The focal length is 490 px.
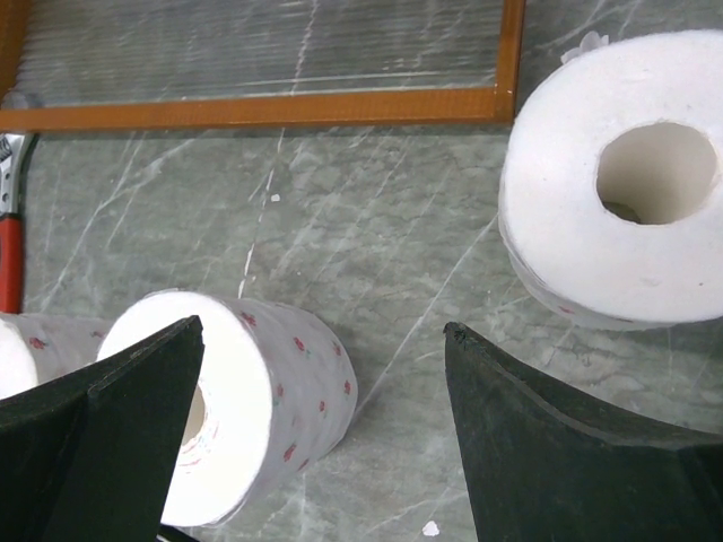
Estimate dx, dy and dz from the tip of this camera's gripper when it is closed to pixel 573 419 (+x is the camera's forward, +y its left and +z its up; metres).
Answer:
(-0.073, -0.045, -0.005)

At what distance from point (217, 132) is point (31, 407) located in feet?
1.120

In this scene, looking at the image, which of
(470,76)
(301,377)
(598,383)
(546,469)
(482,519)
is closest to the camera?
(546,469)

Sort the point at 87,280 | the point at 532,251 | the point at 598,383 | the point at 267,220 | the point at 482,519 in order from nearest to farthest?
the point at 482,519, the point at 532,251, the point at 598,383, the point at 267,220, the point at 87,280

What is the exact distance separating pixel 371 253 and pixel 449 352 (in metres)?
0.196

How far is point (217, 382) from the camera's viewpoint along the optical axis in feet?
0.744

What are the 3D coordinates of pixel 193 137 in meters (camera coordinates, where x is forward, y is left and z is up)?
(0.393, 0.137, 0.109)

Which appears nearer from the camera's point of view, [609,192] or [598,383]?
[609,192]

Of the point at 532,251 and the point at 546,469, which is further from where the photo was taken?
the point at 532,251

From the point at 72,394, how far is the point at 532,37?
332mm

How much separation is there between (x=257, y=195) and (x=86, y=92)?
0.218 meters

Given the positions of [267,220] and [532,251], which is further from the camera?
[267,220]

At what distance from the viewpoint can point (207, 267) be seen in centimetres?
37.4

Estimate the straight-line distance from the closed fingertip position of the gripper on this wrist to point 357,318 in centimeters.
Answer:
18.3

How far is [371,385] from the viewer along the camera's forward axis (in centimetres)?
32.3

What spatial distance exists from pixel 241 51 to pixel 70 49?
19.6 cm

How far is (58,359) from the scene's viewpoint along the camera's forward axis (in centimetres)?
28.5

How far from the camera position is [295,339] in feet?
0.882

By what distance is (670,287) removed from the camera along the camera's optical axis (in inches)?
6.94

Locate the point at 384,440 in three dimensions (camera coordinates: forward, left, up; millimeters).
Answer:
(315, -14, -109)

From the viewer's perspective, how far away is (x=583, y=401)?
0.289 ft

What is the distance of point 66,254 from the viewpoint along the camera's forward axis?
422 mm

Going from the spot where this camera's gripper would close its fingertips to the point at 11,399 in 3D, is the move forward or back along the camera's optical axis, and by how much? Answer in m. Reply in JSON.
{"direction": "back", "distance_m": 0.064}

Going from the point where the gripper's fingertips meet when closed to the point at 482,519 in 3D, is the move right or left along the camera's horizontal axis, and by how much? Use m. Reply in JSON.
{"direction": "right", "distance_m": 0.039}

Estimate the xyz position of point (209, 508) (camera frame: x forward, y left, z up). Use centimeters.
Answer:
(21.8, 6.9, -10.8)

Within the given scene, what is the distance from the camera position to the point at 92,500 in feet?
0.272

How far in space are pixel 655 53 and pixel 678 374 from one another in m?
0.172
